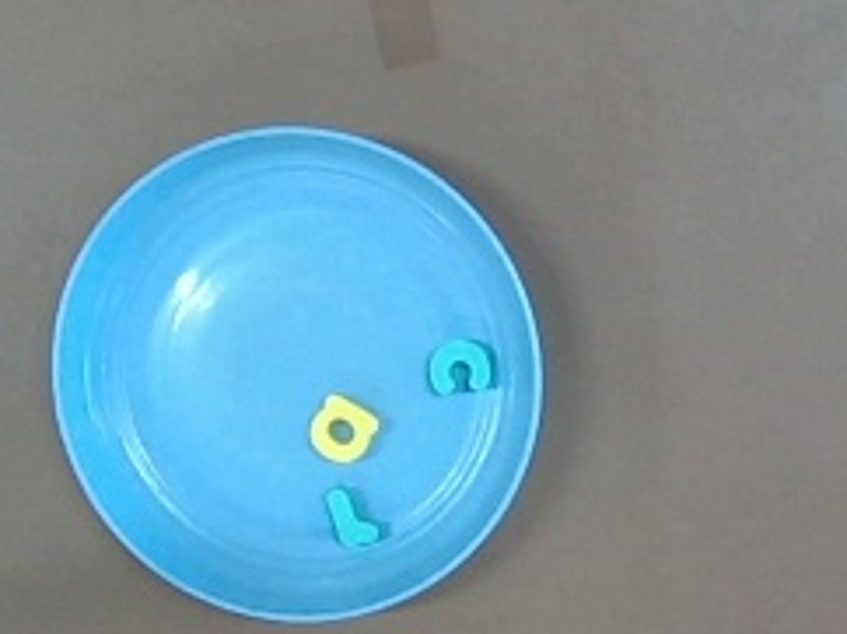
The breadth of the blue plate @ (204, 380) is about 197mm.
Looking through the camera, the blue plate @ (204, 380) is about 563mm away.
